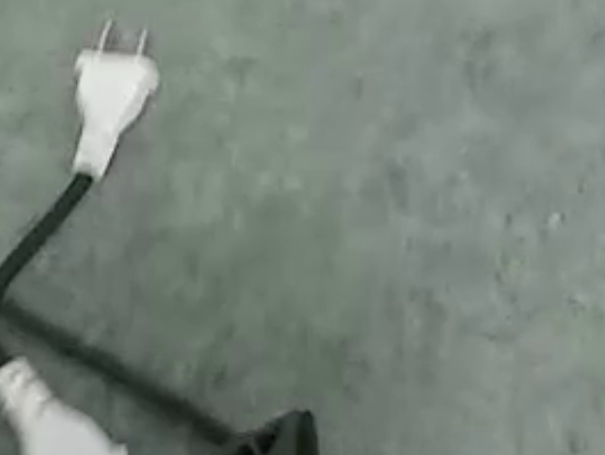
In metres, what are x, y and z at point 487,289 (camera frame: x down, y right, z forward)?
(0.021, 0.064, 0.351)

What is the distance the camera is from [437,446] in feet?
1.03

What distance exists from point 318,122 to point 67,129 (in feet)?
0.28

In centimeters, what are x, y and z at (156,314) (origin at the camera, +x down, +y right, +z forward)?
(2.5, -4.2, 30.3)

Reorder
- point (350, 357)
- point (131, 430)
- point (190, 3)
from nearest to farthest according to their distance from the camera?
point (131, 430) < point (350, 357) < point (190, 3)

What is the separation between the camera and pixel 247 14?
1.219ft

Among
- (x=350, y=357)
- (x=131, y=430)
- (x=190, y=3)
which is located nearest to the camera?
(x=131, y=430)

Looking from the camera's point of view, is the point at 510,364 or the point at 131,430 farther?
the point at 510,364

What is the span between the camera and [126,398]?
0.943 ft

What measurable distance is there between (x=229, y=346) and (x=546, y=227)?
0.14 m

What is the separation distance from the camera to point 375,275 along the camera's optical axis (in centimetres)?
33.7

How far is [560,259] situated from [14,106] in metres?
0.19

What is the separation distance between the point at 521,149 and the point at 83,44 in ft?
0.54

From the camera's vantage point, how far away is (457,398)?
32.5 cm

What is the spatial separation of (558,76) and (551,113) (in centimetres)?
2.1

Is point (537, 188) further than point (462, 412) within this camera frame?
Yes

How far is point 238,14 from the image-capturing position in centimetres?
37.0

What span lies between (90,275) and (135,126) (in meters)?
0.06

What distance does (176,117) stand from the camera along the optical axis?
33.9 centimetres

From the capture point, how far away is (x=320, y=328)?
320 millimetres

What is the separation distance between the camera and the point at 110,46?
343 mm

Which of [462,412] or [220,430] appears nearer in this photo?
[220,430]

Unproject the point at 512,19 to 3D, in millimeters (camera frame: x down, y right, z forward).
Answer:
(-87, 88, 426)
